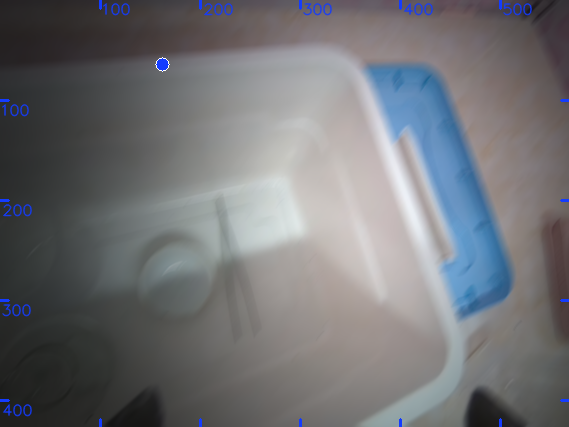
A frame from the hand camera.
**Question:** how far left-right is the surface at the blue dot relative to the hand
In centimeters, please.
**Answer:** Left: 8.8 centimeters.

